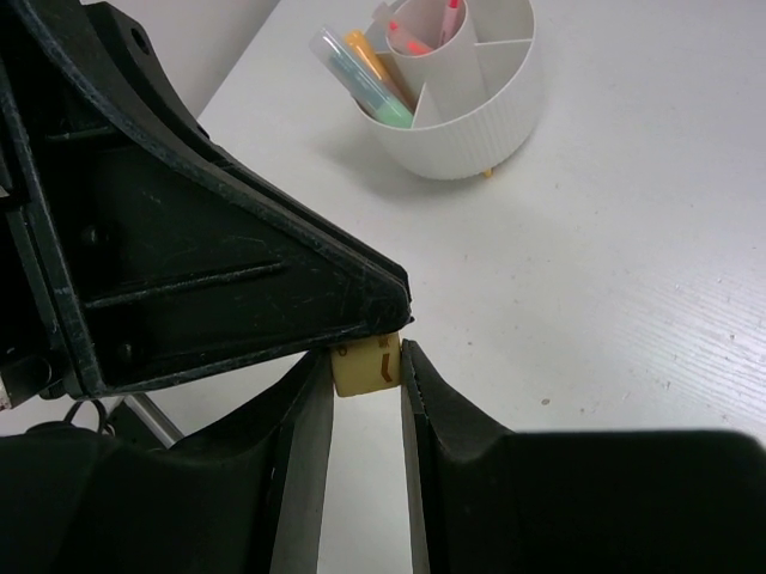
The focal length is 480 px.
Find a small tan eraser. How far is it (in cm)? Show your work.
Position in the image: (365, 365)
Edges: (363, 339), (372, 391)
Apparent size = √((372 − 363)² + (391 − 339)²) = 53 px
Actual size ≈ 1.6 cm
Distance from the camera = focal length × actual size ÷ apparent size = 480 × 1.6 ÷ 53 = 14.5 cm
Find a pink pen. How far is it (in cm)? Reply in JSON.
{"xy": [448, 32], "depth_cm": 34.3}
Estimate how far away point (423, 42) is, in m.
0.360
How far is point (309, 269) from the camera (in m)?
0.126
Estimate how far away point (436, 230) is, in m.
0.415
